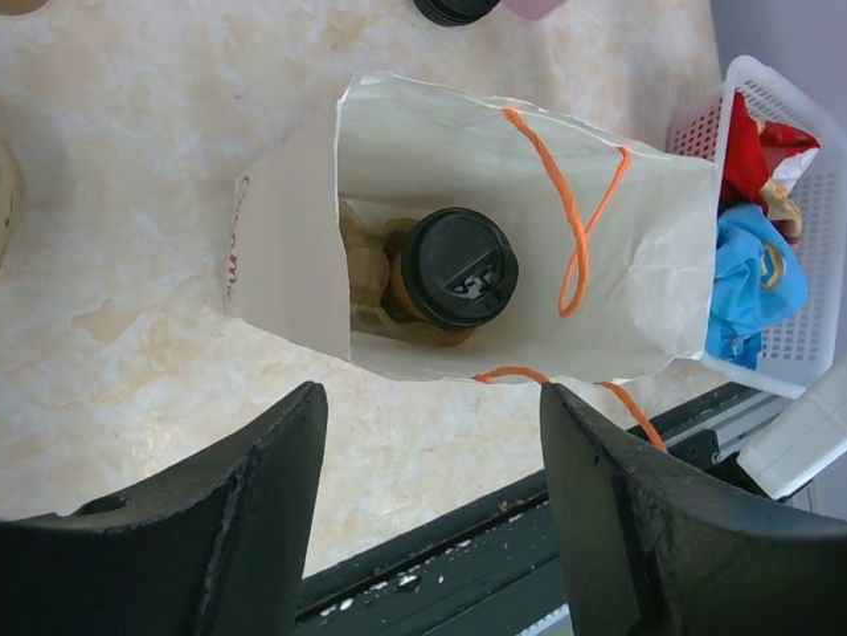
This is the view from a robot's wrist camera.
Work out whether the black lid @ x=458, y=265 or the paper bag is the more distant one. The black lid.
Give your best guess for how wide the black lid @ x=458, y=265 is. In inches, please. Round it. 3 inches.
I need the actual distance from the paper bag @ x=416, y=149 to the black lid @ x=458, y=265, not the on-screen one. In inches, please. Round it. 4 inches.
